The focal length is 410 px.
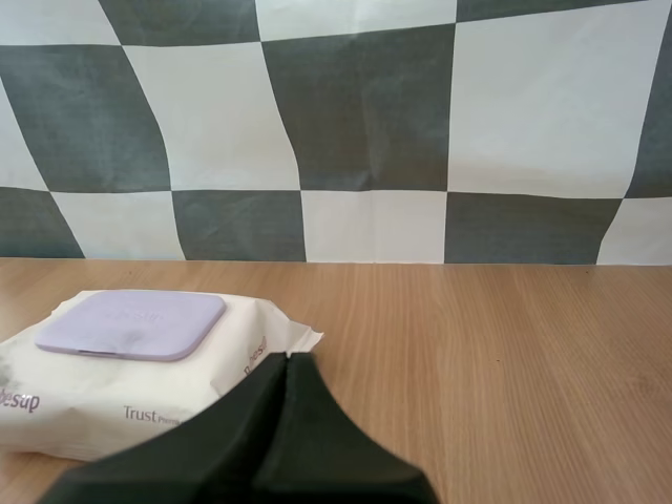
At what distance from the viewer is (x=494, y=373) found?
0.303 m

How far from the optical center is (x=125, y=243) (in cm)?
50.3

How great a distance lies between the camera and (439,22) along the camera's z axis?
312mm

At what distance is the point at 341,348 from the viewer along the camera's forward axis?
0.339 m

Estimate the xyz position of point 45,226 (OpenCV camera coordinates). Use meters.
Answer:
(-0.376, -0.038, 0.517)

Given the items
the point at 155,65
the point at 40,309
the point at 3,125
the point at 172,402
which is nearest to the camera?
the point at 172,402

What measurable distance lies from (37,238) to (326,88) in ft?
1.447

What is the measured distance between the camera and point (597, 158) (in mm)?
357

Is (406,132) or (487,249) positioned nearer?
(406,132)

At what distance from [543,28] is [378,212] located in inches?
8.40

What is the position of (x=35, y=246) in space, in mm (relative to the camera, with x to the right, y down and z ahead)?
(-405, -13, 538)

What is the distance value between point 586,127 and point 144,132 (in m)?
0.433

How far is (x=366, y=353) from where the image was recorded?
0.332 metres

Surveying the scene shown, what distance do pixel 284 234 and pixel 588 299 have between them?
1.033 feet

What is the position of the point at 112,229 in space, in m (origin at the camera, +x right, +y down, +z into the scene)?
(-0.277, -0.033, 0.497)

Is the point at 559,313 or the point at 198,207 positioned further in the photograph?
the point at 198,207

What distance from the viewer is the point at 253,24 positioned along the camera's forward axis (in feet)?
1.104

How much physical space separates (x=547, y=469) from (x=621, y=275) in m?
0.256

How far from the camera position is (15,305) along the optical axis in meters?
0.435

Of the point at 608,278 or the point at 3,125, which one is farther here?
the point at 3,125

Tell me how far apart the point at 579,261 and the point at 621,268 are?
0.040 meters

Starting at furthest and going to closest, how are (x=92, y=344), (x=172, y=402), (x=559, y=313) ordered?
(x=559, y=313) → (x=92, y=344) → (x=172, y=402)

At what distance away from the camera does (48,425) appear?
0.741 ft
